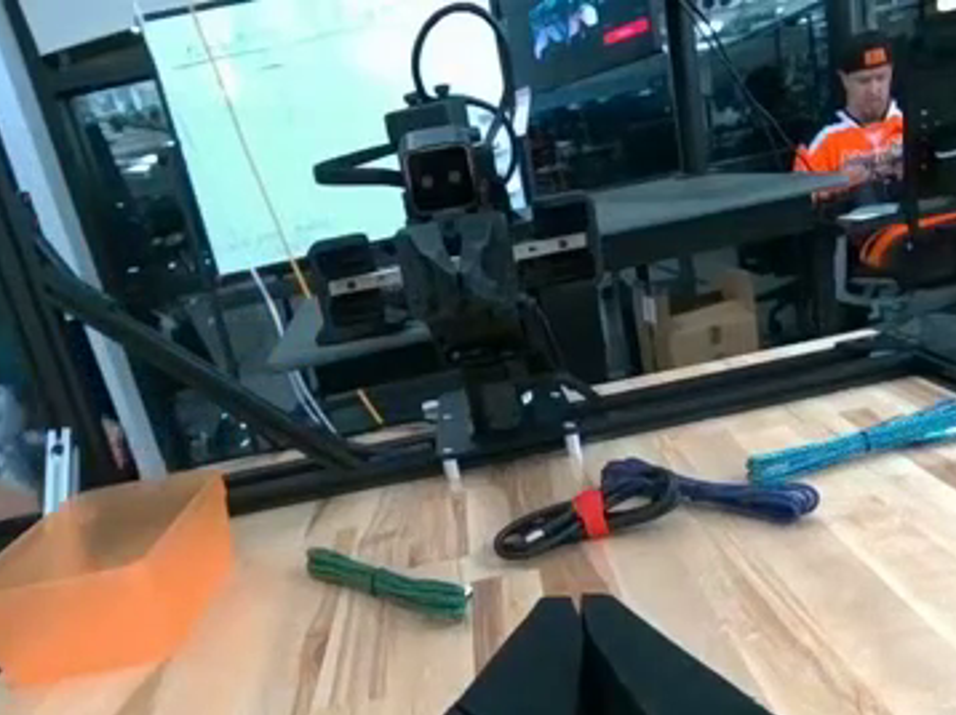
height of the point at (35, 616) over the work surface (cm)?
around 4.9 cm
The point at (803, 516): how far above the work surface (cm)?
around 0.0 cm
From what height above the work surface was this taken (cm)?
around 25.3 cm
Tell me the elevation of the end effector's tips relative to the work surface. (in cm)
around 19.4 cm
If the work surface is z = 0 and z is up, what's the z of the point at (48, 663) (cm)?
around 1.6 cm
